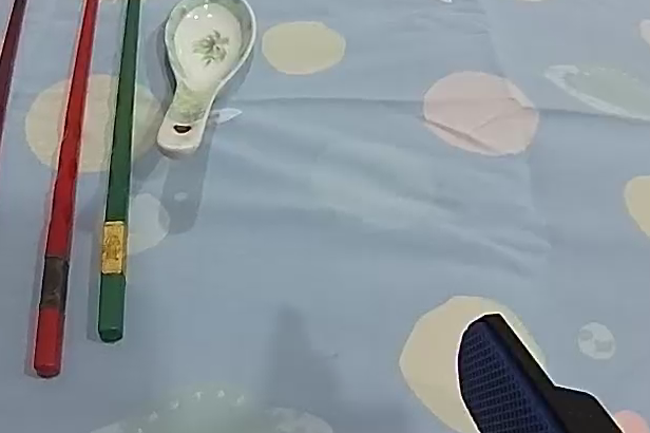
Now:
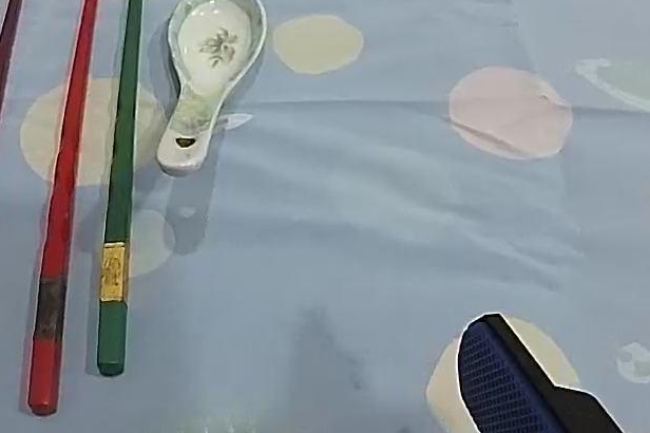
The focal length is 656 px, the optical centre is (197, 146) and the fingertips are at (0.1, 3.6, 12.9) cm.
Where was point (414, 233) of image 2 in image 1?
[392, 222]
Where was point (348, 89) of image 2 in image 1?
[331, 88]
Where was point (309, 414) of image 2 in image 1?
[292, 381]
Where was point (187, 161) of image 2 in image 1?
[185, 144]
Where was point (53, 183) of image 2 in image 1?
[56, 169]
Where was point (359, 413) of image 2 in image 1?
[338, 380]
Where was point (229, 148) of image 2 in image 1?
[220, 140]
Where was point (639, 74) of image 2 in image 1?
[605, 80]
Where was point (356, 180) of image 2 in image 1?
[337, 171]
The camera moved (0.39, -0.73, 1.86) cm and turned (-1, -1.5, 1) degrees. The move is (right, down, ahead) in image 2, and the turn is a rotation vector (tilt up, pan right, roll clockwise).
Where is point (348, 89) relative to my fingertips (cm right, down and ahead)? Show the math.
Same point in image 1: (331, 88)
Lens distortion: small
Corrected for the turn = (331, 88) rotated by (1, 1.5, -1) degrees = (348, 74)
Parallax in y = 74 - 89 = -15 px
Pixels from centre = 74 - 146 = -72 px
Depth = (focal length * move down - pixels from centre * move ahead) / parallax = (656 * (-0.73) - (-72) * 1.86) / (-15) = (-478.88 - (-133.92)) / (-15) = -344.96 / (-15) = 23.0 cm
Right of the camera = (x - centre x) * depth / focal length = (348 - 197) * 23.0 / 656 = 5.3 cm
Down from the camera = (y - centre y) * depth / focal length = (89 - 146) * 23.0 / 656 = -2.0 cm
From the fingertips = (right, down, depth) - fingertips = (5.3, -2.0, 23.0) - (0.1, 3.6, 12.9) = (5.2, -5.6, 10.1) cm
Between the fingers? no
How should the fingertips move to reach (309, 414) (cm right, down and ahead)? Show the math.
Same point in image 1: (292, 381)
Lens distortion: too large to triangulate
Depth ≈ 16.1 cm
Right of the camera ≈ 3.0 cm
Down from the camera ≈ 7.1 cm
From the fingertips = (right, down, depth) - fingertips = (3.0, 7.1, 16.1) - (0.1, 3.6, 12.9) = (2.9, 3.5, 3.2) cm
Between the fingers? no
